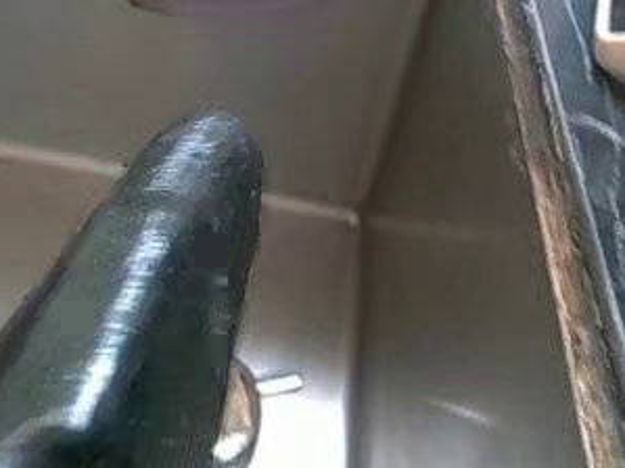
* **the surface at (155, 61) → the surface at (19, 349) length (m):** 0.40
* **true distance the surface at (95, 389) to the surface at (511, 262) (m):** 0.17
* **the surface at (343, 437) range from camera (m):** 0.41
* **farthest of the surface at (511, 262) and the surface at (21, 143):** surface at (21, 143)
* **the surface at (19, 349) range from camera (m):** 0.06
* **distance from camera to the surface at (95, 389) (m):** 0.06
